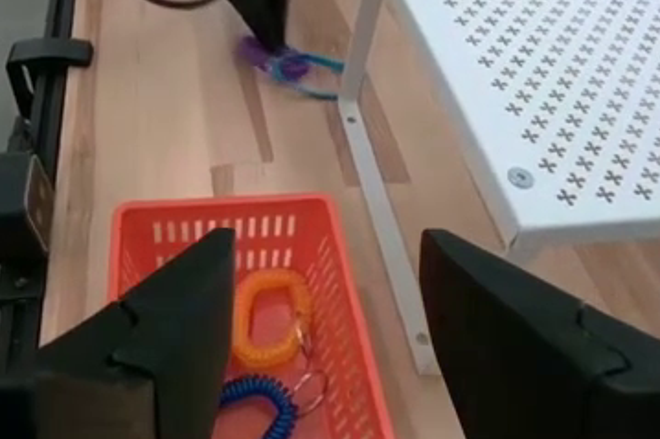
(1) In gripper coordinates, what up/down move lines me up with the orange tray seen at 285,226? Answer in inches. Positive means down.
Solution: 3.7
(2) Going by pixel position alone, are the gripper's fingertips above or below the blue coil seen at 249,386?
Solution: Above
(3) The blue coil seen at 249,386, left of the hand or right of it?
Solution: left
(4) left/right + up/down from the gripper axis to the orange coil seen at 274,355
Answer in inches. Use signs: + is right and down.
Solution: -0.4, 5.7
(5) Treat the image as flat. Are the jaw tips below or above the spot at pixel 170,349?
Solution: Above
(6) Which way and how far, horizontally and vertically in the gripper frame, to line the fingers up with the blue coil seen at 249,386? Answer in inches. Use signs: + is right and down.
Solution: -0.9, 6.0
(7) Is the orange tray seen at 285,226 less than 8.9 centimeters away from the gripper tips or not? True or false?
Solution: False
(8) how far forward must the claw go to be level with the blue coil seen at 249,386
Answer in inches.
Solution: 5.3
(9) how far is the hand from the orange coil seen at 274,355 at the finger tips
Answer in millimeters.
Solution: 208
